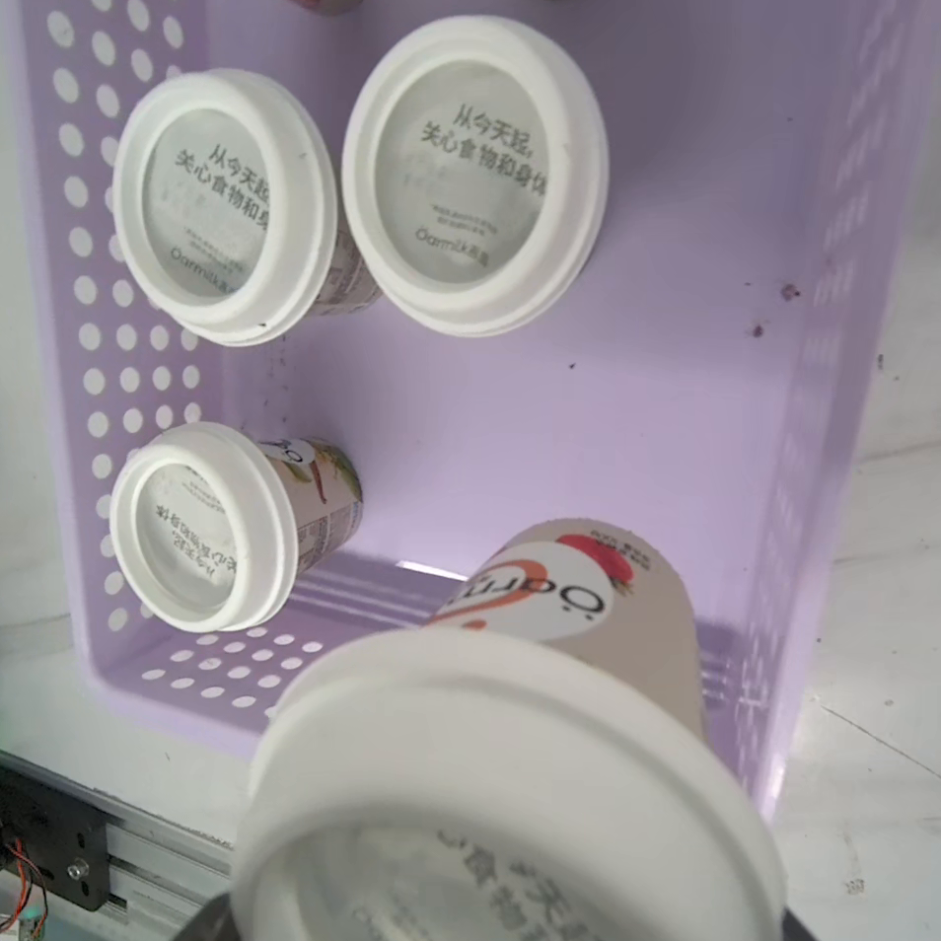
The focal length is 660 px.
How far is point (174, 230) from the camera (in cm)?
20.8
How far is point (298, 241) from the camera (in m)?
0.191
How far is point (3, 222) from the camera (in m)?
0.325
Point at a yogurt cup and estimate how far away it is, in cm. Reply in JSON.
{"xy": [235, 512], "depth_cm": 21.4}
